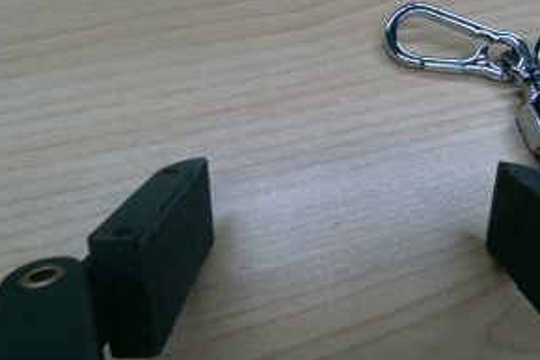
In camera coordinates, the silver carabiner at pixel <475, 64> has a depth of 13.1 centimeters.
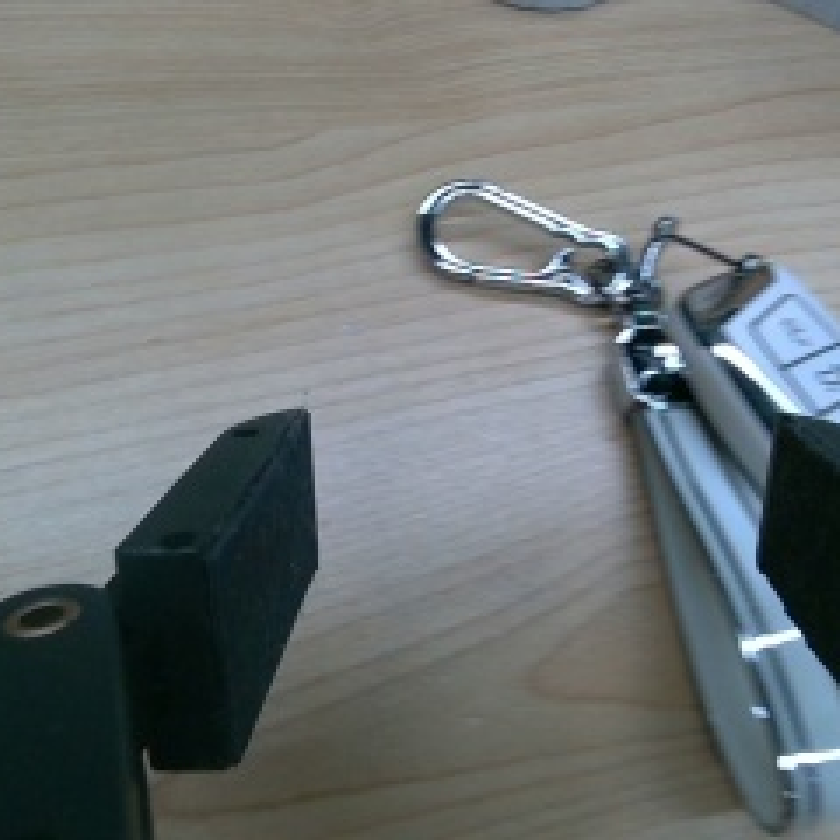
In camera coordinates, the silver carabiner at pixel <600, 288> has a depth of 16.1 centimeters.
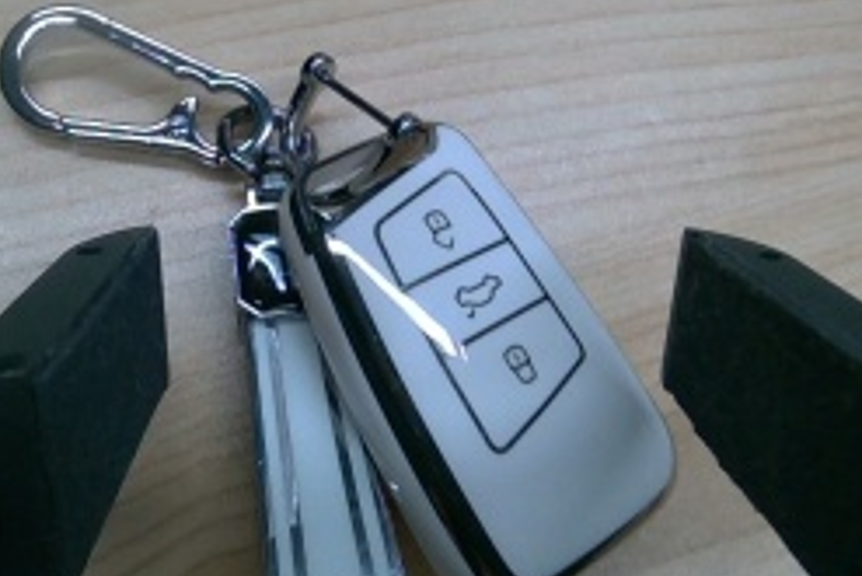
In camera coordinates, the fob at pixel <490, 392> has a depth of 9.9 centimeters.
